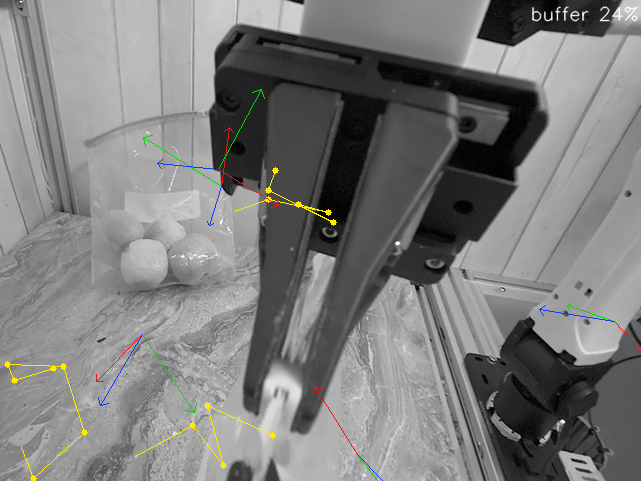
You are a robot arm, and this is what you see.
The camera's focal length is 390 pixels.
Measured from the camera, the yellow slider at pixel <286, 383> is 97 mm away.
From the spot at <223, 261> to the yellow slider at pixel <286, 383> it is 518 mm.
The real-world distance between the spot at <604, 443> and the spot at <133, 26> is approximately 835 mm.
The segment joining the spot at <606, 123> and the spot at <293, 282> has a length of 736 mm.
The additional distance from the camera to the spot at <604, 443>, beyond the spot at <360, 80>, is 435 mm.
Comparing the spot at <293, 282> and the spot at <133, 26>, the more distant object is the spot at <133, 26>.
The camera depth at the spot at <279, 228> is 100 mm.
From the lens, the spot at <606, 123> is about 675 mm away.
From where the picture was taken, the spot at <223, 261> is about 595 mm away.
